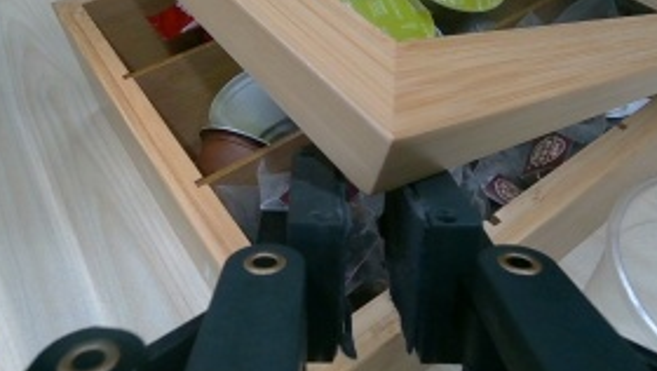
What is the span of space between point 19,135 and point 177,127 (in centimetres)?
11.9

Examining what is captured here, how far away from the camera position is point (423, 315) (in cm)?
7.8

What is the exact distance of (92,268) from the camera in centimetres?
24.0

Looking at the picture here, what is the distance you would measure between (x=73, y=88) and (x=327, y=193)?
0.952 feet

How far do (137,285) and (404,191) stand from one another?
186 millimetres

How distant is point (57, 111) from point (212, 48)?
140 mm

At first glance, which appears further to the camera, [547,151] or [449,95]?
[547,151]

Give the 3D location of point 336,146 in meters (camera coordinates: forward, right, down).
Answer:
(0.087, 0.001, -0.007)

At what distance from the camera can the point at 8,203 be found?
263 mm

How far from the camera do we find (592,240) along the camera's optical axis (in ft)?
0.813

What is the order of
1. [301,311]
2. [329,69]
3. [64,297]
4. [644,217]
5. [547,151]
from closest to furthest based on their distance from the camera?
1. [301,311]
2. [329,69]
3. [644,217]
4. [547,151]
5. [64,297]

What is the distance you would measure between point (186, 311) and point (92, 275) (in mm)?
50

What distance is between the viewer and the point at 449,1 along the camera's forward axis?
0.243 m

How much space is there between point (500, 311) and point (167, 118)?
0.200 metres

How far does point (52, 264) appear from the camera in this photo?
242mm

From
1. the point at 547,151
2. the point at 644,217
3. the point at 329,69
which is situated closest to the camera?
the point at 329,69

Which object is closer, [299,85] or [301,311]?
[301,311]

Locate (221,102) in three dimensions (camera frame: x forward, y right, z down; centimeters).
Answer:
(23.3, -4.9, -3.9)

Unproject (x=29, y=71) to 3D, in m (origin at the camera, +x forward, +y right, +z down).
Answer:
(0.326, -0.198, -0.075)

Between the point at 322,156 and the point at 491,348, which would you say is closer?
the point at 491,348

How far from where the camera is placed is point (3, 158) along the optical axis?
0.281 meters

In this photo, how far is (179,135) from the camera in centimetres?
24.5

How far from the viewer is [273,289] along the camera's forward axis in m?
0.066
